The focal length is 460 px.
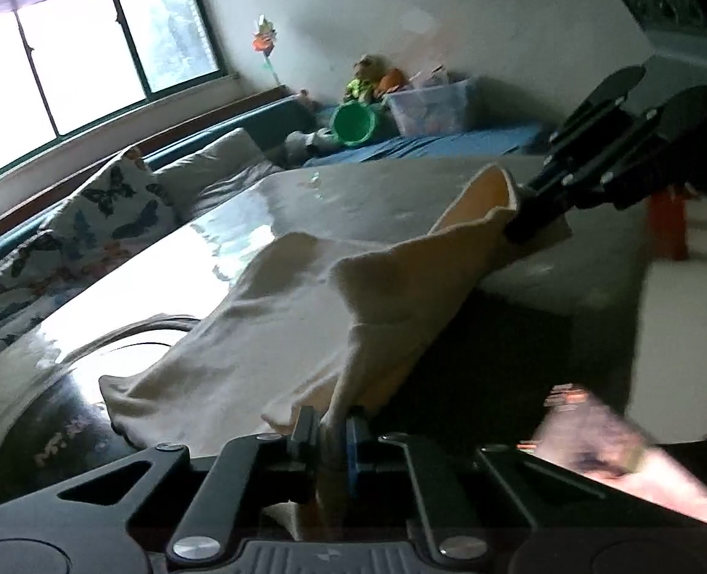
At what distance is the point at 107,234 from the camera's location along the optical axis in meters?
1.820

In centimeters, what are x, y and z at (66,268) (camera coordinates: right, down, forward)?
(-122.2, -9.0, 168.6)

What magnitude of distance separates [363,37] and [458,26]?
2.012 feet

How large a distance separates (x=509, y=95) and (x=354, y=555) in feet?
7.891

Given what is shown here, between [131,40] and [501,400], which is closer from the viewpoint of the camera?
[501,400]

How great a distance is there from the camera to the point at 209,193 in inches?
84.63

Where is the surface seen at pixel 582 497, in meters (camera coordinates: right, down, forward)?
(0.045, 0.040, 0.074)

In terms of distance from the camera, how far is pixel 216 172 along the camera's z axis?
7.268ft

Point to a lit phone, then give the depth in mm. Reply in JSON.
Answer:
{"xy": [629, 463], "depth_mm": 175}

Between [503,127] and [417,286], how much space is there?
7.097ft

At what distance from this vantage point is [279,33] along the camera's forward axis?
273.9 cm

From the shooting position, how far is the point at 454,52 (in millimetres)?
2136

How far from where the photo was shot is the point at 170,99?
2843 mm

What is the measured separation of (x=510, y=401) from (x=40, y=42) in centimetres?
326.6

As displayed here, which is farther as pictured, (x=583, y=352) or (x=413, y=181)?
(x=413, y=181)

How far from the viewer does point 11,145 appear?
2169mm

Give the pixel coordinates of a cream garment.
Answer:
(291, 329)

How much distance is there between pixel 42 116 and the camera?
228.6 cm

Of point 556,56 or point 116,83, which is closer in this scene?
point 556,56
